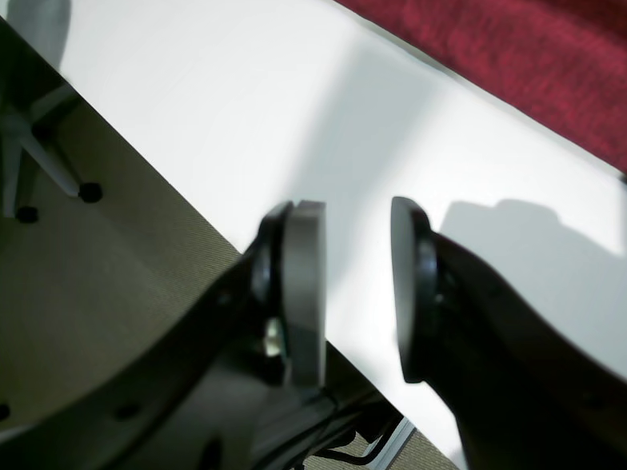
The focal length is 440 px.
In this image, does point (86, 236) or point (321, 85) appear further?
point (86, 236)

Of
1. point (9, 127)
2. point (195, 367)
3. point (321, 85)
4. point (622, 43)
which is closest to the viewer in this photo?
point (195, 367)

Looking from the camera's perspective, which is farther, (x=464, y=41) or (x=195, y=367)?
(x=464, y=41)

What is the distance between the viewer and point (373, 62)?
22.2 centimetres

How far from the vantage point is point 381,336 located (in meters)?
0.21

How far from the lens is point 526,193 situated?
7.17 inches

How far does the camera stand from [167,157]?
0.946 ft

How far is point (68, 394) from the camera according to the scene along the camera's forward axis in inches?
50.97

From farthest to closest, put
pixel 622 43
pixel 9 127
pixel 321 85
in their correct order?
pixel 9 127, pixel 321 85, pixel 622 43

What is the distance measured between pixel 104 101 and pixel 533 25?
0.911ft

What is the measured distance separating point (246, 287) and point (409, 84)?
162 millimetres

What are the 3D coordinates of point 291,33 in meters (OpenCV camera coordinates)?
(-0.011, -0.111, 0.248)

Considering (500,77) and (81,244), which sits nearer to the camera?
(500,77)

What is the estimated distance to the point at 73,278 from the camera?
1.30 metres

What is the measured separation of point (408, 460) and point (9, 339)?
128.0cm

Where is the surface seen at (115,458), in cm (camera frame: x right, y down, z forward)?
(-2.2, 2.5, 5.1)

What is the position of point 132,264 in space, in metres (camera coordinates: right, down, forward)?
(-0.467, 0.078, 1.192)

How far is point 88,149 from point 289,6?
1.21 metres

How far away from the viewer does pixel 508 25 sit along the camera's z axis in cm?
18.0

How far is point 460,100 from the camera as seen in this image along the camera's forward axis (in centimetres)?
19.9

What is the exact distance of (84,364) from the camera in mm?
1269

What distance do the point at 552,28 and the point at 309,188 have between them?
0.429 ft

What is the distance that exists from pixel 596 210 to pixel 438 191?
0.07 meters
